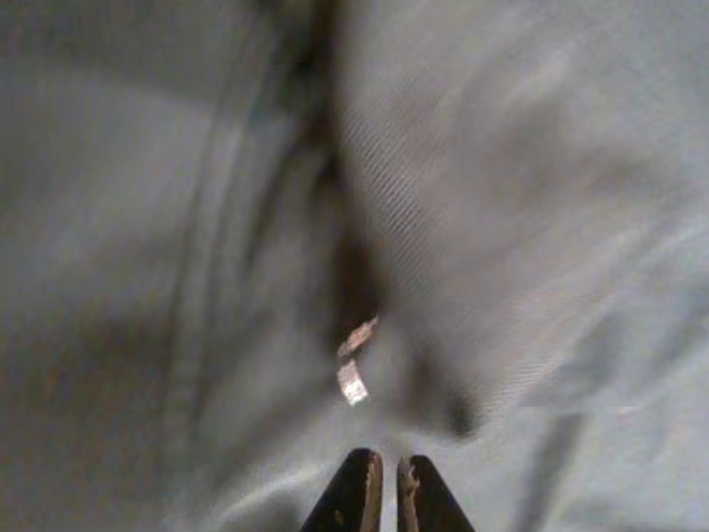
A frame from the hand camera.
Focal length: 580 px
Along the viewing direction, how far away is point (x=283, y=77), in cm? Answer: Roughly 15.0 cm.
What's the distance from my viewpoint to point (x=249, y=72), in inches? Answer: Its depth is about 5.8 in.
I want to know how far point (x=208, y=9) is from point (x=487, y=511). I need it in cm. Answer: Somewhere around 19.5 cm.
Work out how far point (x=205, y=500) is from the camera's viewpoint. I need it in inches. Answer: I'd say 7.3 in.
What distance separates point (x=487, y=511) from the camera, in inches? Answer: 8.7 in or so.
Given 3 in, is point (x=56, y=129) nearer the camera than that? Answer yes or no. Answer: No.
